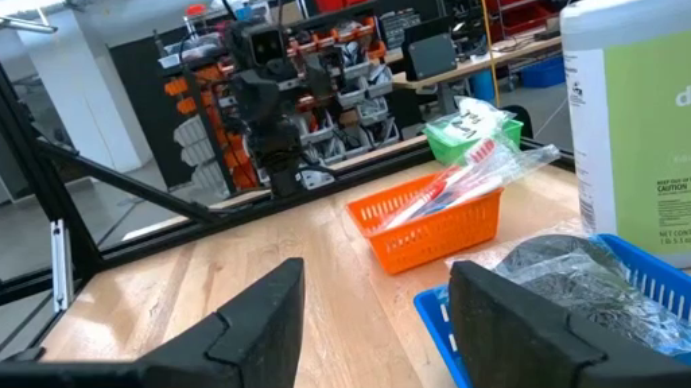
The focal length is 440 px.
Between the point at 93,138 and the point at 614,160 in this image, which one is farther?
the point at 93,138

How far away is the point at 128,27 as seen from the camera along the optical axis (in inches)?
172.02

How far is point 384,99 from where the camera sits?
7.998 ft

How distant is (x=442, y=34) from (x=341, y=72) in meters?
0.551

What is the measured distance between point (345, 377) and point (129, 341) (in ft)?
0.928

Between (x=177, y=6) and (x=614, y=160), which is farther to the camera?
(x=177, y=6)

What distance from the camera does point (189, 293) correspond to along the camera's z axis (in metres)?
0.553

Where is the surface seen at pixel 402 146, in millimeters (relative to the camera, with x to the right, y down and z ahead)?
(108, -92, 846)

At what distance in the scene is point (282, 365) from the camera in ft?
0.259

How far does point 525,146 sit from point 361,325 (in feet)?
1.401

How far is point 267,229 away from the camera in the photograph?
0.689 metres

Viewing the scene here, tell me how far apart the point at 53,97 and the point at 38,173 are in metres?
4.591

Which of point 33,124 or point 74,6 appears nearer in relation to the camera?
point 33,124

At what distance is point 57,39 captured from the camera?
4296mm

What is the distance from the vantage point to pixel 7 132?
639 mm

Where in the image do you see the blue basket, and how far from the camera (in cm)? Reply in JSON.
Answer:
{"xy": [664, 279], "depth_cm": 27.0}

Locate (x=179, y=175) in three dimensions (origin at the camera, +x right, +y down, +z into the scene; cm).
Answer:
(-135.4, -14.7, 352.3)

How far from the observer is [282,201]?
754mm
